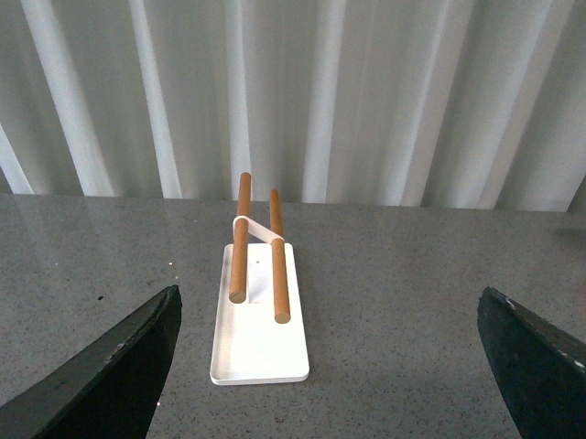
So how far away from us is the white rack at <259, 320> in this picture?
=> approx. 45.7 cm
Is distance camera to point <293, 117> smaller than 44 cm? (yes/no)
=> no
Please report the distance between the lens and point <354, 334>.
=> approx. 44.8 cm
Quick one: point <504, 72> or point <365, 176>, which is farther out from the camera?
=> point <365, 176>
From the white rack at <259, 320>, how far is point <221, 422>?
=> approx. 13.3 cm
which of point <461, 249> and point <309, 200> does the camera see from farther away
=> point <309, 200>
